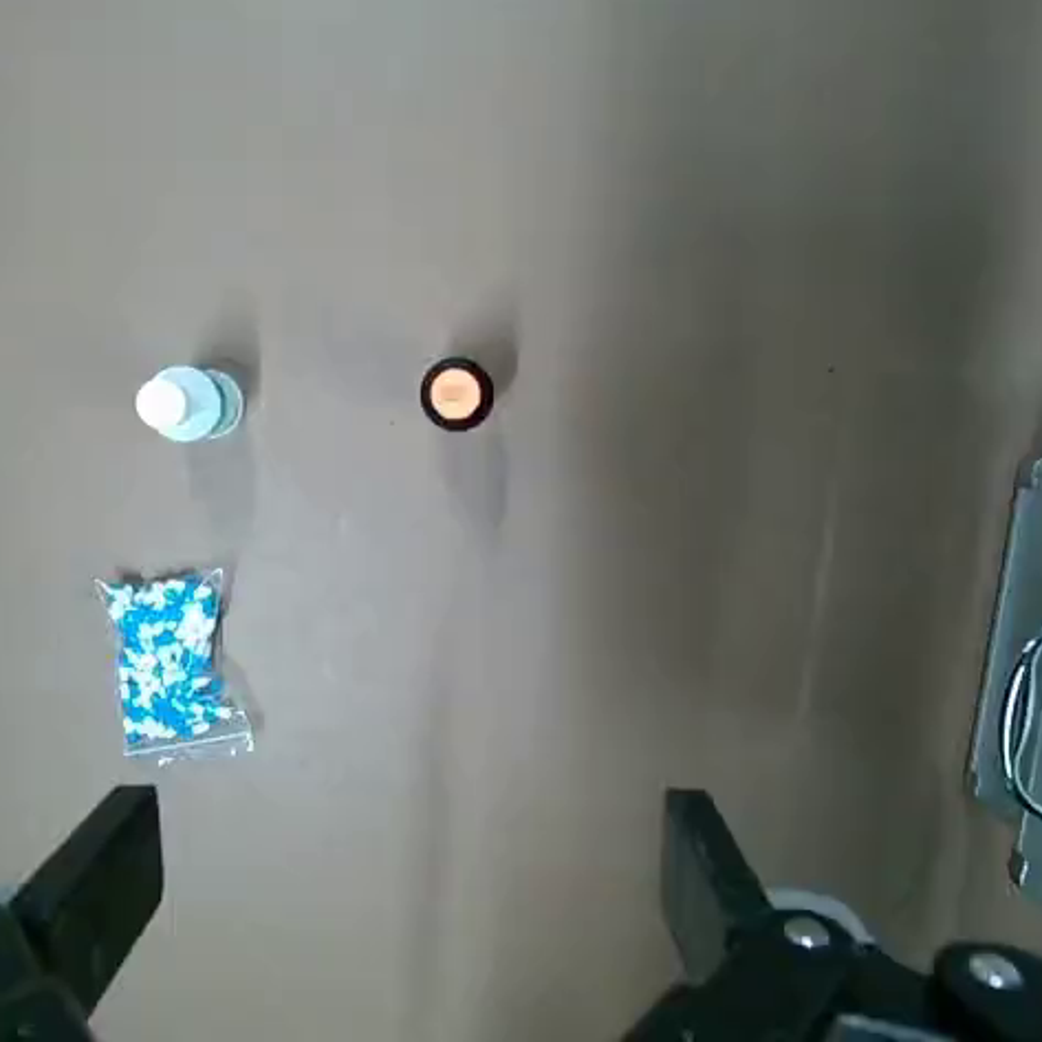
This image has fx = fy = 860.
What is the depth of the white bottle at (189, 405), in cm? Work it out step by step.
Real size ≈ 4.5 cm
Edge pixels: (189, 366), (189, 441)
Size in the image = 441 - 366 = 75 px
Distance from the camera = focal length * real size / size in the image = 860 * 4.5 / 75 = 51.6 cm
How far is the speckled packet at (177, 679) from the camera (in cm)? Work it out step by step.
Real size ≈ 13.1 cm
Edge pixels: (162, 581), (190, 754)
Size in the image = sqrt((190 - 162)^2 + (754 - 581)^2) = 175 px
Distance from the camera = focal length * real size / size in the image = 860 * 13.1 / 175 = 64.4 cm
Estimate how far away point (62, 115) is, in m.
0.569
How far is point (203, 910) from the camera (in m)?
0.637
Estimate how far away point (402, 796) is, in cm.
62.3
